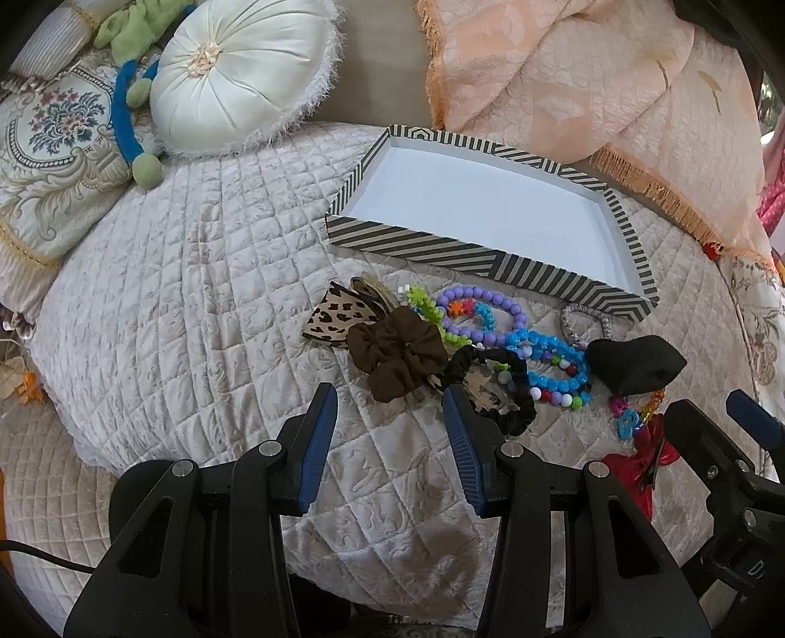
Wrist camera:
The width across the brown scrunchie at pixel (399, 348) works out to 5.1 centimetres.
Out of the round white pleated cushion at pixel (244, 87) and the brown scrunchie at pixel (399, 348), closest to the camera is the brown scrunchie.
